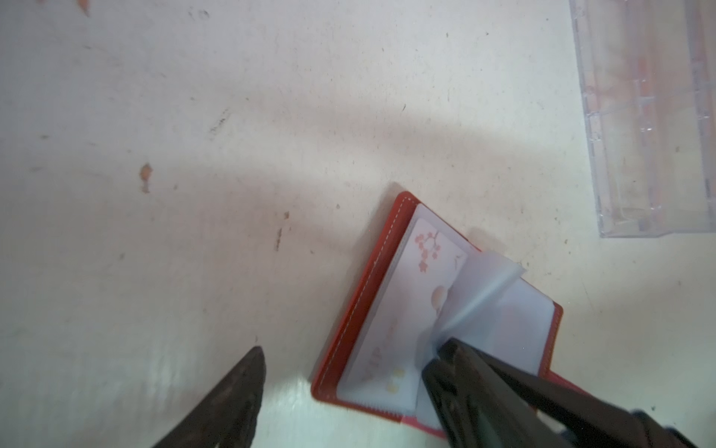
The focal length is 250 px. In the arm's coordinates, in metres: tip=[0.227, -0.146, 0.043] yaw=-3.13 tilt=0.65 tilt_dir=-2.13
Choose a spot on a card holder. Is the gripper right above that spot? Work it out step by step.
Card holder: at (358, 318)
Going straight down, the gripper lands at: (333, 335)
Error right in the image ≈ 0.012 m
Error up in the image ≈ 0.008 m
Image right, in the arm's axes = (cos(yaw), sin(yaw)) = (cos(-3.13), sin(-3.13)) = (-1.000, -0.012)
Image up, in the arm's axes = (-sin(yaw), cos(yaw)) = (0.012, -1.000)
Move = error right * image right + error up * image up = 0.012 * (-1.000, -0.012) + 0.008 * (0.012, -1.000) = (-0.012, -0.008) m
New position = tip + move = (0.227, -0.146) + (-0.012, -0.008) = (0.215, -0.154) m
Length of the move = sqrt((-0.012)^2 + (-0.008)^2) = 0.014 m
Lined up (within 0.02 m)? 0.014 < 0.02, so yes
